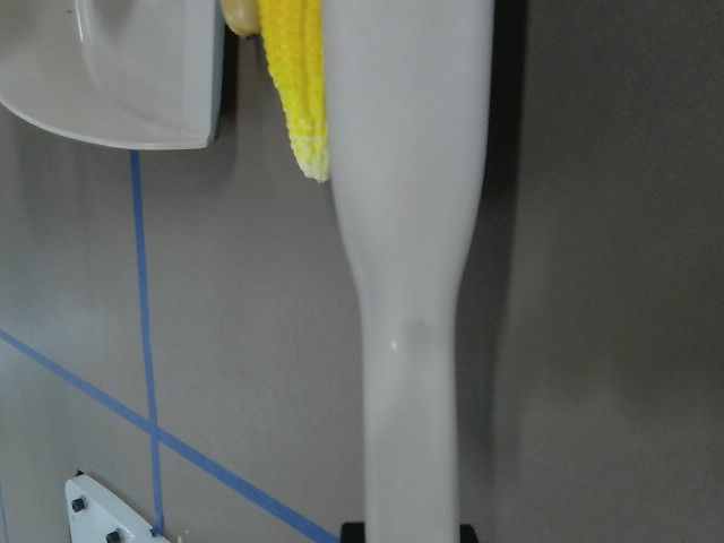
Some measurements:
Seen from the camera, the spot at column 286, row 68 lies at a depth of 16.4 cm.
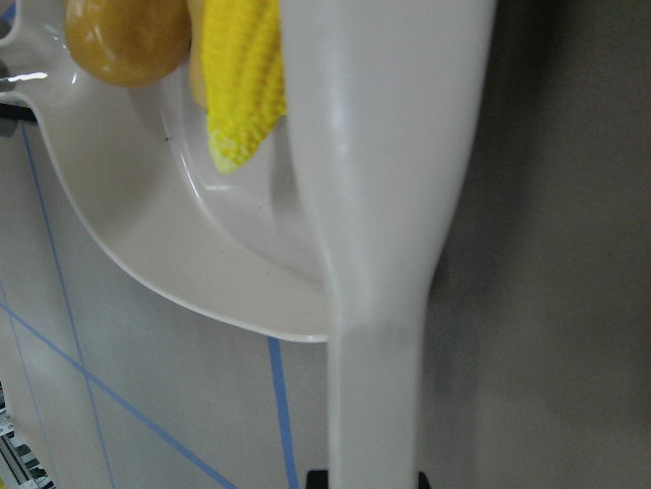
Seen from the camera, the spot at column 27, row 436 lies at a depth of 111.5 cm.
